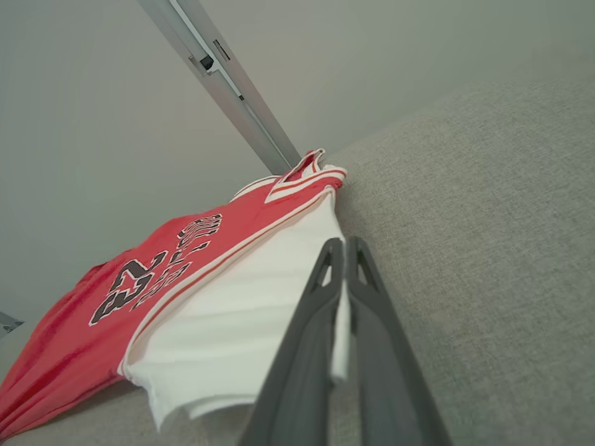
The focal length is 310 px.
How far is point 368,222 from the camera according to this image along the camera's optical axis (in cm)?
20.3

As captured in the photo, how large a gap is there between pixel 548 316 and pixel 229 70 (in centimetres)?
52.9

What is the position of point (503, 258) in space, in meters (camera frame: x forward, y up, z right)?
(0.137, -0.017, 0.099)

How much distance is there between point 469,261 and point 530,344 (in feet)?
0.15

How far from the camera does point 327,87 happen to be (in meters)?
0.52

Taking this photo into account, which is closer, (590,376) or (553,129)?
(590,376)

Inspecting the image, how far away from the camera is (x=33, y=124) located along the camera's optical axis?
557mm

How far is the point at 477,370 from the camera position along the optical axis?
0.371 ft

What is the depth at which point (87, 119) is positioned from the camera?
1.816ft

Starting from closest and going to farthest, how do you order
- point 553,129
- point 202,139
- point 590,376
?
1. point 590,376
2. point 553,129
3. point 202,139

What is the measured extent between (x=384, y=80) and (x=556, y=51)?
0.972 feet

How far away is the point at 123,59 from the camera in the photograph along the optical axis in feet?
1.62

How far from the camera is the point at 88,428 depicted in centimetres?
21.0

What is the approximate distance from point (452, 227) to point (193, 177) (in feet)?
1.81

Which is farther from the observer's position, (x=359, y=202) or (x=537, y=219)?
(x=359, y=202)

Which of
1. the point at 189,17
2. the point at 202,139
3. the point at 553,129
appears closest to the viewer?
the point at 553,129

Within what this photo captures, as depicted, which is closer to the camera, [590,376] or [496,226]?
[590,376]

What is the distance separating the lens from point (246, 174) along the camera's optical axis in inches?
24.52

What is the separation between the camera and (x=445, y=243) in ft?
0.53

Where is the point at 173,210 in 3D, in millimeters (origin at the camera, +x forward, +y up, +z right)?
(677, 27, -259)

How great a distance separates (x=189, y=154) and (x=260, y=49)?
0.23 metres

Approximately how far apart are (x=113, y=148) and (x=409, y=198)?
57.6cm

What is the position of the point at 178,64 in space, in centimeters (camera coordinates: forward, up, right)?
(49.8, 25.1, -18.6)
